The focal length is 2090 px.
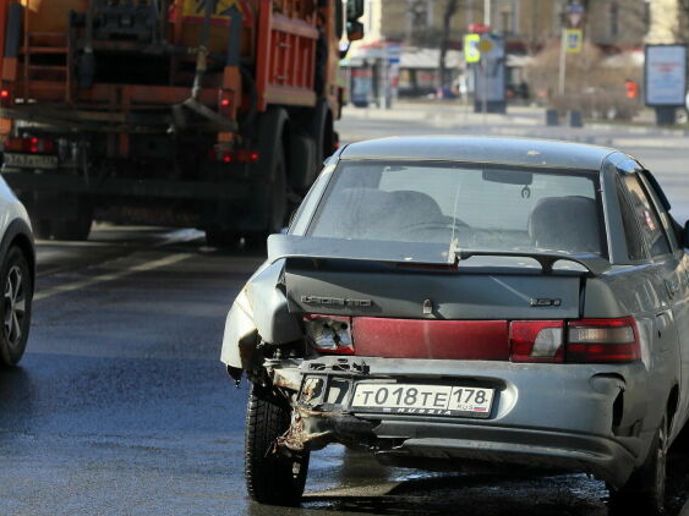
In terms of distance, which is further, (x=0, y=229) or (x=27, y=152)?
(x=27, y=152)

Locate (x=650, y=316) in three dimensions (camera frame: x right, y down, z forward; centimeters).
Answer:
(110, 21, 750)

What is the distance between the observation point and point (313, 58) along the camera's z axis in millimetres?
22455

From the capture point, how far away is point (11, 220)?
462 inches

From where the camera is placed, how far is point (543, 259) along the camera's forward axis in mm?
7147

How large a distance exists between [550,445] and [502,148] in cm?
155

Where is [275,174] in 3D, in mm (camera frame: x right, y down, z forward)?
(-666, -815, 20275)

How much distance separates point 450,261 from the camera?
7.19m

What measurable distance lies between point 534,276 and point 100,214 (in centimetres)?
1339

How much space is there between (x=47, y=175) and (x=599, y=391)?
525 inches

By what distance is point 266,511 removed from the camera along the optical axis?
7775 millimetres

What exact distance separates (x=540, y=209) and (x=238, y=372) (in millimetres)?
1288

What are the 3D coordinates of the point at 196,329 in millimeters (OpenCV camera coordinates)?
(-980, 474, 13805)

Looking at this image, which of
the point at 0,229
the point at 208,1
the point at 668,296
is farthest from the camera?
the point at 208,1

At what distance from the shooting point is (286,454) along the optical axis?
25.1ft

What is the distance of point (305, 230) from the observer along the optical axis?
7913mm

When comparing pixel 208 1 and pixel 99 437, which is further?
pixel 208 1

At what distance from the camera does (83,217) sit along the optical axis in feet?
66.4

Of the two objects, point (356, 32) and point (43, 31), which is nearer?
point (43, 31)

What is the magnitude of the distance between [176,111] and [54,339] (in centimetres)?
626

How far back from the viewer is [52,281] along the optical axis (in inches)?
665

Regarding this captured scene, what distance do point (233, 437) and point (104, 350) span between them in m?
3.09

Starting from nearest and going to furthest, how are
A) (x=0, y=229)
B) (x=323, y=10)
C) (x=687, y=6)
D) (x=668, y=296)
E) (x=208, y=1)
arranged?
(x=668, y=296), (x=0, y=229), (x=208, y=1), (x=323, y=10), (x=687, y=6)
